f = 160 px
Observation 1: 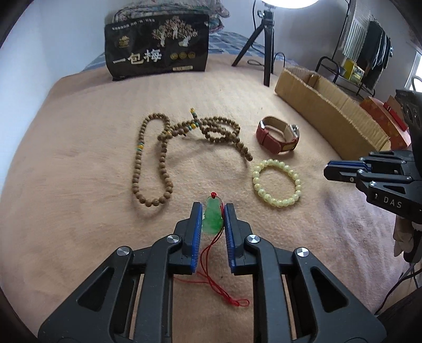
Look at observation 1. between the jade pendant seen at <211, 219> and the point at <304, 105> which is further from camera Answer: The point at <304, 105>.
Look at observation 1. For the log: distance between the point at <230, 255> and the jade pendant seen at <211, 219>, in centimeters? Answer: Roughly 4.4cm.
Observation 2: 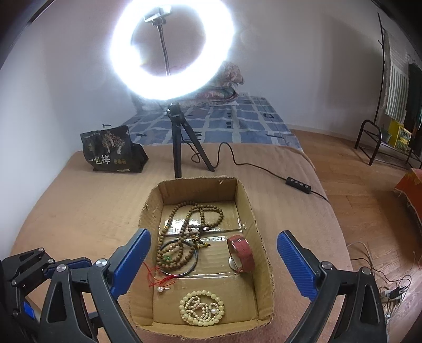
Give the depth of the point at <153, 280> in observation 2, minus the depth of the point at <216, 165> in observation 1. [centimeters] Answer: 3.4cm.
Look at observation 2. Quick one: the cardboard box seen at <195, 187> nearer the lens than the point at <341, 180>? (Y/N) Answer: Y.
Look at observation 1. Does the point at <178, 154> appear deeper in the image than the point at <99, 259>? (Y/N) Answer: Y.
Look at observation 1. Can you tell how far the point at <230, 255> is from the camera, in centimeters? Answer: Roughly 7.3cm.
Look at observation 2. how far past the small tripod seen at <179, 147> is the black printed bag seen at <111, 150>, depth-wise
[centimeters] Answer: Roughly 6.4cm.
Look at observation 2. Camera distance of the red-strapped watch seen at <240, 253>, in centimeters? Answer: Roughly 19.7cm.
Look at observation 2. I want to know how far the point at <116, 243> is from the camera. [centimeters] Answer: Roughly 27.1cm.
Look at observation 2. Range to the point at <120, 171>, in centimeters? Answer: Roughly 44.9cm.
